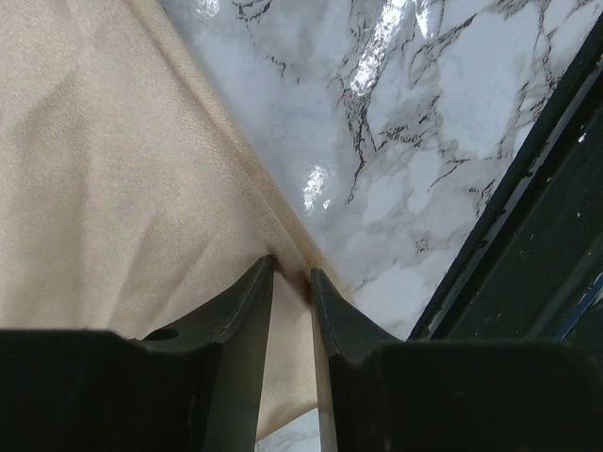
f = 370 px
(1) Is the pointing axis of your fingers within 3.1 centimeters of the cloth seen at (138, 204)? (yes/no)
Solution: no
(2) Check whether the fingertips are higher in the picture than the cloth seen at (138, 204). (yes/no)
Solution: no
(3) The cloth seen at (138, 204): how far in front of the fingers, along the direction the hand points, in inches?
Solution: 0.7
